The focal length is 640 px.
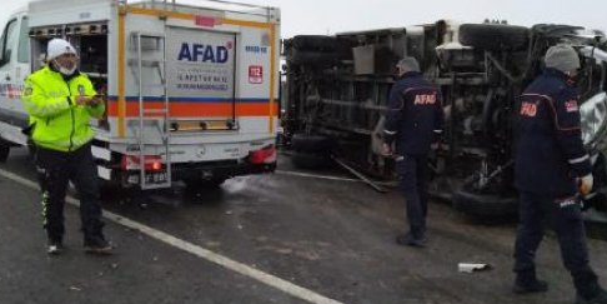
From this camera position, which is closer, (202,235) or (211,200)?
(202,235)

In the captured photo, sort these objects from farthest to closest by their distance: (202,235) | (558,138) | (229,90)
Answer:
(229,90), (202,235), (558,138)

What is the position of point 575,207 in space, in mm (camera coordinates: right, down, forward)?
(2002, 405, 4666)

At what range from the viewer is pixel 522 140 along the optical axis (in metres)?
4.89

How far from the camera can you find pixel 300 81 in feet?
39.2

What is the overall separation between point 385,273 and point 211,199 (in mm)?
3551

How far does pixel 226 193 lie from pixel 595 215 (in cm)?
474

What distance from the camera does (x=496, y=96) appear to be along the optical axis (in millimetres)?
7613

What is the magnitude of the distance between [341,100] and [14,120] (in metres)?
5.08

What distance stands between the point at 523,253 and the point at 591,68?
9.58 feet

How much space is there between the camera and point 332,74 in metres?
11.0

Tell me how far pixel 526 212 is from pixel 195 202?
458 cm

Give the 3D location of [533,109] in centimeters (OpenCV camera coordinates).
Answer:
(172, -32, 475)

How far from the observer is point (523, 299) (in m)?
4.94

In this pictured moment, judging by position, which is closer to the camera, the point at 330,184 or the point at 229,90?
the point at 229,90

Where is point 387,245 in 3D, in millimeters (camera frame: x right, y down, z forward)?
(849, 942, 6450)

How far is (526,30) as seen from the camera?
7.28 metres

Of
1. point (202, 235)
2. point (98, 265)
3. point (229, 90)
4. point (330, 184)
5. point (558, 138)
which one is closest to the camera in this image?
point (558, 138)

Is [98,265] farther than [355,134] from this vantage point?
No

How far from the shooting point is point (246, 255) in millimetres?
5965

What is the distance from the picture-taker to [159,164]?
24.2 feet

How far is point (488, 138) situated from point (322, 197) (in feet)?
8.20

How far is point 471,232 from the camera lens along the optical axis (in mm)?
7164
